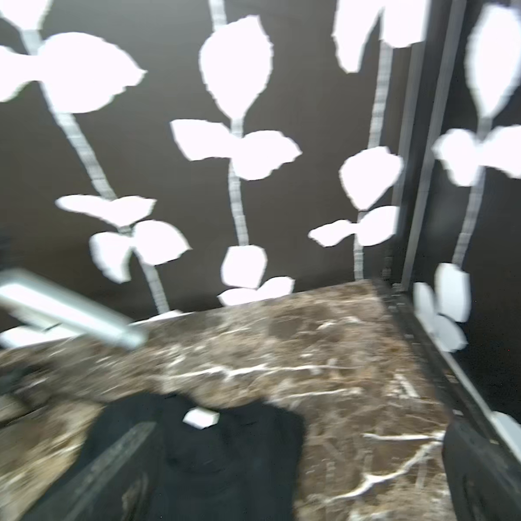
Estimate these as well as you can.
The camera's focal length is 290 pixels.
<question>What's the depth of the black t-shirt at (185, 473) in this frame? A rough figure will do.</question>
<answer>around 34 cm</answer>
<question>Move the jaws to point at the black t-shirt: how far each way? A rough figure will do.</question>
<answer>13 cm to the left and 26 cm down</answer>
